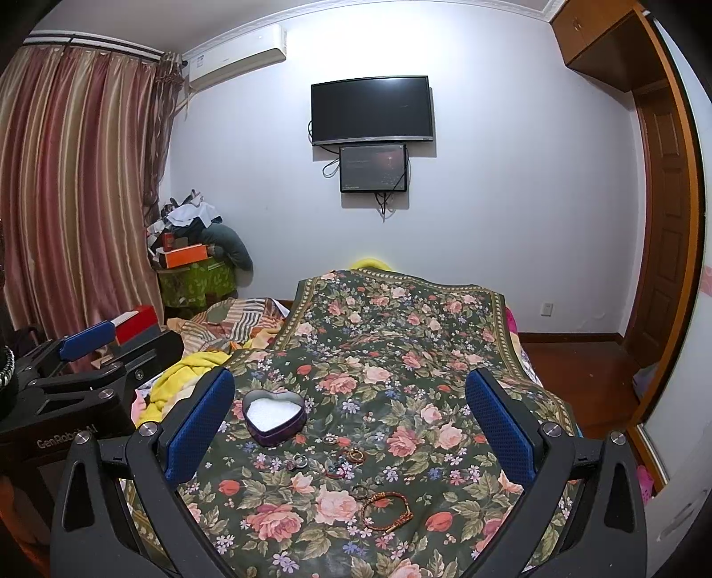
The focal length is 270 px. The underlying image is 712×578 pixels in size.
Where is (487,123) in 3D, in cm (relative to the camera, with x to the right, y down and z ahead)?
(84.9, -103.2, 126.8)

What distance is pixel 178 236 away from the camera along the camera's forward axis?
1525 mm

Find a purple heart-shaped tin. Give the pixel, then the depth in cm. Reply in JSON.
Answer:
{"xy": [274, 417], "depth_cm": 37.9}

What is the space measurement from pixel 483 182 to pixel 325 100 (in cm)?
108.6

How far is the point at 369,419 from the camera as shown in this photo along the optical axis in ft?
1.301

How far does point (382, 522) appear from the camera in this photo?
227mm

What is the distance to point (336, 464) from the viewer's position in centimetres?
32.2

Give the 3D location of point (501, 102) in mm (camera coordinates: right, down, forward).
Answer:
(957, -1189, 1189)

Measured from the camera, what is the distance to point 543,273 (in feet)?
4.828

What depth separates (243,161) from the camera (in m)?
1.707

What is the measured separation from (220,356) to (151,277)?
141.4 centimetres

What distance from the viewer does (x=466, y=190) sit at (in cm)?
144.9

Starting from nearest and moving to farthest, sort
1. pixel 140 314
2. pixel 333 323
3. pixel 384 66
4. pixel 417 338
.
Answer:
pixel 417 338 → pixel 333 323 → pixel 140 314 → pixel 384 66

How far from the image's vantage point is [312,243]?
1797 millimetres

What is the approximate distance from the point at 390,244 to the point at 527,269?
926mm

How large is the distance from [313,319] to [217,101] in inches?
78.03

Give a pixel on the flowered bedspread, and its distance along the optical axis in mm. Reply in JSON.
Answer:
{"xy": [401, 338], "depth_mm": 696}

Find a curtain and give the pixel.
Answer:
(80,200)

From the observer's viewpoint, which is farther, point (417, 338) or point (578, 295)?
point (578, 295)

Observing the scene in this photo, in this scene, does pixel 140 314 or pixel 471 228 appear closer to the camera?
pixel 140 314

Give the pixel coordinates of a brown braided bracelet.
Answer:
[386,510]
